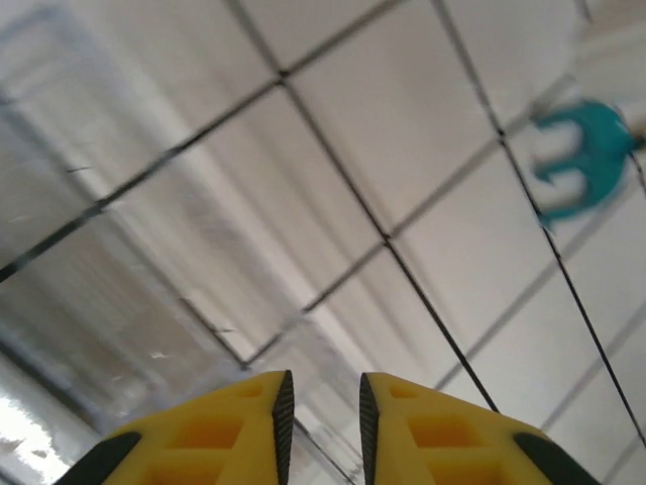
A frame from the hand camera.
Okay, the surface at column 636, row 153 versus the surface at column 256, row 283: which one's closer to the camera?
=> The surface at column 256, row 283 is closer to the camera.
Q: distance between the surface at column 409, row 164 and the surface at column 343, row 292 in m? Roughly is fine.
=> Approximately 0.08 m.
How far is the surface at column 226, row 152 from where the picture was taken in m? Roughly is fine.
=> Roughly 0.18 m.
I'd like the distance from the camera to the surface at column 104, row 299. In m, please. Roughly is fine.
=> Approximately 0.17 m.
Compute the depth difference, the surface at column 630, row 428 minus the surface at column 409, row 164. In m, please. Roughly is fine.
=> 0.11 m behind.
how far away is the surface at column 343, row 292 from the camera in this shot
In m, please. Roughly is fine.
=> Depth: 0.21 m.
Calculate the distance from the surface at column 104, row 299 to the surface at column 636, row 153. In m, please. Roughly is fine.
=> About 0.35 m.
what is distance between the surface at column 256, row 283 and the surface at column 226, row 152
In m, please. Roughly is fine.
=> Roughly 0.06 m.
